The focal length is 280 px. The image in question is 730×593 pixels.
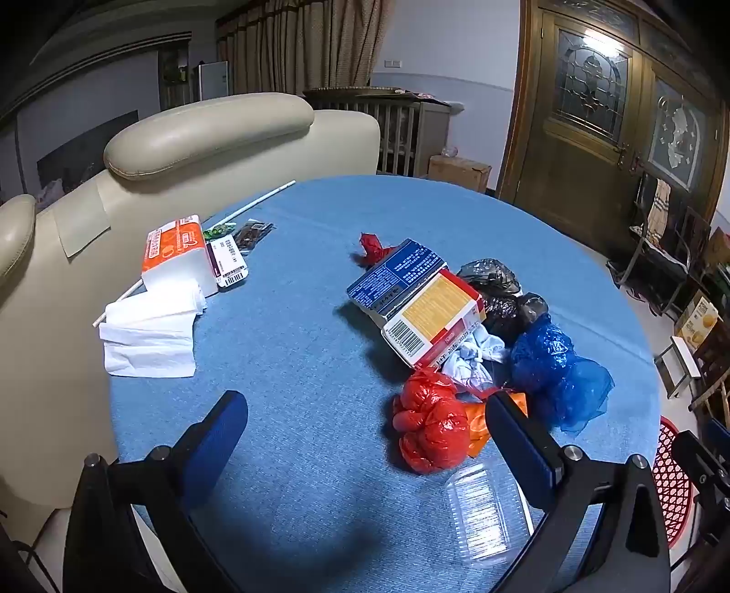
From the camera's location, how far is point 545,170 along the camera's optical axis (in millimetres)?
1853

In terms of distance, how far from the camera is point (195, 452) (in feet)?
0.209

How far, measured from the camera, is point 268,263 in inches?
14.94

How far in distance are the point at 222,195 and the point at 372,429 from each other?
0.569 meters

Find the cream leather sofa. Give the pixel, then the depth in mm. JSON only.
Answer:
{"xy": [205, 137], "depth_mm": 395}

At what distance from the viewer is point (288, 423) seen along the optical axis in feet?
0.700

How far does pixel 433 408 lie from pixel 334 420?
0.280 feet

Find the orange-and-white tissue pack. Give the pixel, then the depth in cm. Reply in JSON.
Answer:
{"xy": [176, 251], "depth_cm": 27.0}

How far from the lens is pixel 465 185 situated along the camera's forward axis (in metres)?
1.963

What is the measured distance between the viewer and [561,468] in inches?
2.14

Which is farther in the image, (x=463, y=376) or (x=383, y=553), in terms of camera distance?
(x=463, y=376)

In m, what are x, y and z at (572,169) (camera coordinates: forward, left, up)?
(1.683, -1.810, 1.250)

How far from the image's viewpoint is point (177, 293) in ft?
0.885

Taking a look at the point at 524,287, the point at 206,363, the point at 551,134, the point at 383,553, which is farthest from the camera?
the point at 551,134

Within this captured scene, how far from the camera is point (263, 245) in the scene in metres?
0.417

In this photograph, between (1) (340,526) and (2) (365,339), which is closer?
(1) (340,526)

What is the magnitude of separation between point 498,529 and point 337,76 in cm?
342.8

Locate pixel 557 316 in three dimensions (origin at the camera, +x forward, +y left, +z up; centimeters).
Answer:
(32.3, -26.9, -0.5)

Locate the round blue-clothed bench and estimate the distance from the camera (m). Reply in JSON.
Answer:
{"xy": [320, 319], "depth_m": 0.303}

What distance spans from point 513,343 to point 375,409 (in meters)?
0.162
